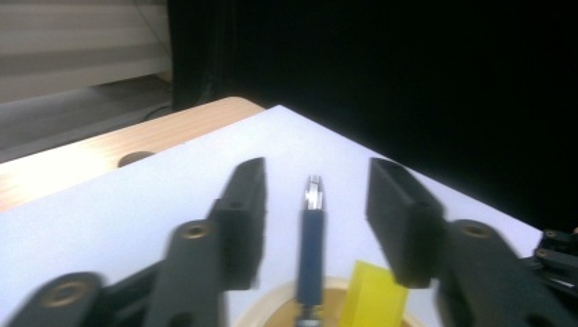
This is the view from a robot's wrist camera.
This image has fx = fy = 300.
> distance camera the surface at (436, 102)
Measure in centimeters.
The depth is 72.8 centimeters.
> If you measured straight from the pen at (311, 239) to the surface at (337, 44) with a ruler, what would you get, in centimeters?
Just about 86.2 centimeters.
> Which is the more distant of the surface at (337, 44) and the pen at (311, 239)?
The surface at (337, 44) is more distant.
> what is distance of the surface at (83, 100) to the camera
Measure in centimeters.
Somewhere near 168.3 centimeters.
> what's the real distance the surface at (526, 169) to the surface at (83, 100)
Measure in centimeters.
It comes to 203.4 centimeters.
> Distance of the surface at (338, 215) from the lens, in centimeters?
Close to 31.9 centimeters.
